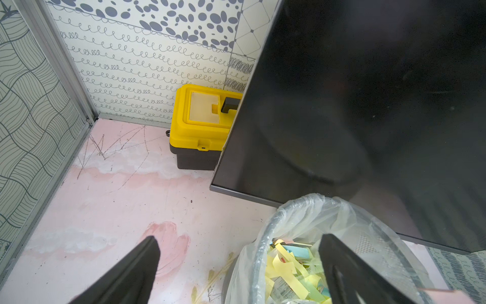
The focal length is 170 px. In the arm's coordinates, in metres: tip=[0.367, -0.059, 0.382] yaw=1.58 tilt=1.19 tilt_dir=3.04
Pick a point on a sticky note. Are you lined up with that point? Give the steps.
Sticky note: at (282, 251)
Where the gripper would land, going straight down: (198, 287)
Gap right in the image: about 0.152 m
Gap up in the image: about 0.050 m
Image right, in the arm's axes = (cos(yaw), sin(yaw)) = (cos(1.58), sin(1.58)) = (-0.009, 1.000)
Image up, in the arm's axes = (-sin(yaw), cos(yaw)) = (-1.000, -0.009)
Move = gap right * image right + gap up * image up = 0.152 * (-0.009, 1.000) + 0.050 * (-1.000, -0.009) = (-0.051, 0.152) m
Target = tip + move = (0.367, -0.059) + (-0.051, 0.152) = (0.316, 0.093) m
Length of the move = sqrt((-0.051)^2 + 0.152^2) = 0.160 m
Lined up (within 0.02 m)? 0.160 >= 0.02, so no
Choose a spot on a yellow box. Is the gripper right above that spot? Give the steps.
Yellow box: at (201, 133)
Where the gripper would land, going straight down: (198, 287)
Gap right in the image: about -0.042 m
Gap up in the image: about 0.246 m
Image right, in the arm's axes = (cos(yaw), sin(yaw)) = (cos(1.58), sin(1.58)) = (-0.009, 1.000)
Image up, in the arm's axes = (-sin(yaw), cos(yaw)) = (-1.000, -0.009)
Move = gap right * image right + gap up * image up = -0.042 * (-0.009, 1.000) + 0.246 * (-1.000, -0.009) = (-0.246, -0.044) m
Target = tip + move = (0.367, -0.059) + (-0.246, -0.044) = (0.121, -0.103) m
Length of the move = sqrt((-0.246)^2 + (-0.044)^2) = 0.250 m
Lined up (within 0.02 m)? 0.250 >= 0.02, so no
